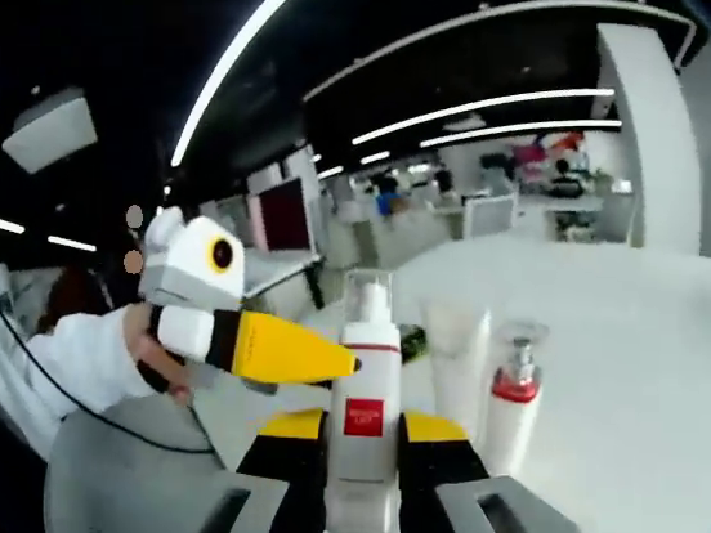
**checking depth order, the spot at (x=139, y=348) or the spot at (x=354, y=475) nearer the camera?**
The spot at (x=354, y=475).

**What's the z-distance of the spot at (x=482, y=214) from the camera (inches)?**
68.0 inches.

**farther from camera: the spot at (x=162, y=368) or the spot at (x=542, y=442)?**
The spot at (x=542, y=442).

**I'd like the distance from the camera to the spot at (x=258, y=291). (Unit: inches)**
25.2 inches.

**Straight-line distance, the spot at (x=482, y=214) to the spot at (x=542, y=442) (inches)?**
69.2 inches.

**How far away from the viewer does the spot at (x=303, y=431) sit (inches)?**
3.2 inches.

